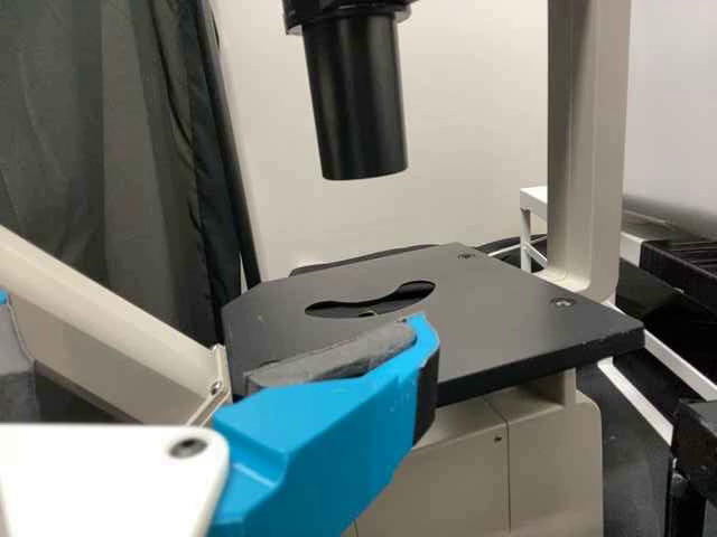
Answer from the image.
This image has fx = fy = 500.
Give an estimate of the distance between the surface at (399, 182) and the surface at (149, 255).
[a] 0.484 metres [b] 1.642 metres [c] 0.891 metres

a

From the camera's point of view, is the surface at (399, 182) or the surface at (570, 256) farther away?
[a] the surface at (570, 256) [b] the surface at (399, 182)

b

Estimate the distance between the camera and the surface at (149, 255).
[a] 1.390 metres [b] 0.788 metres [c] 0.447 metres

b

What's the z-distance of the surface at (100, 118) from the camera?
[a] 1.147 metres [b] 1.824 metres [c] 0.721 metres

c

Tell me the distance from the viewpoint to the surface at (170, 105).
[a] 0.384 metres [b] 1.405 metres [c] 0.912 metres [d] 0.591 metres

c

